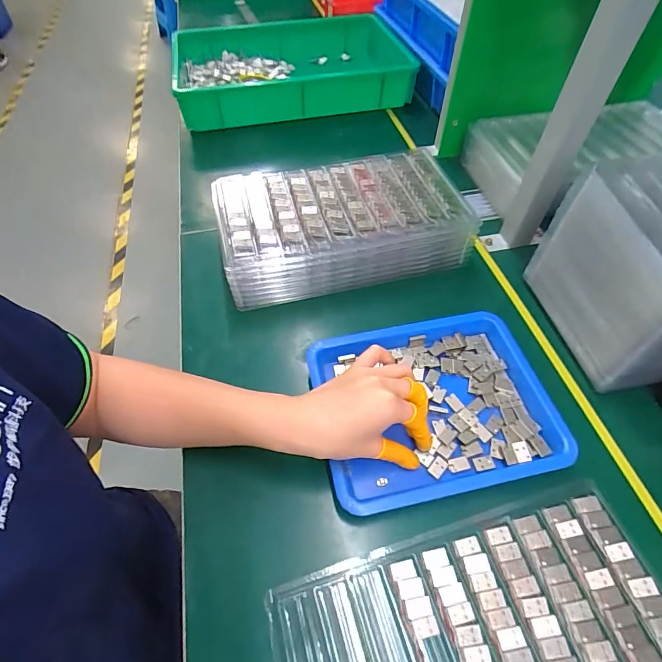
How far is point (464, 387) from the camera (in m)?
0.370
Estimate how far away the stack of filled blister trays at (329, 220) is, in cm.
51.1
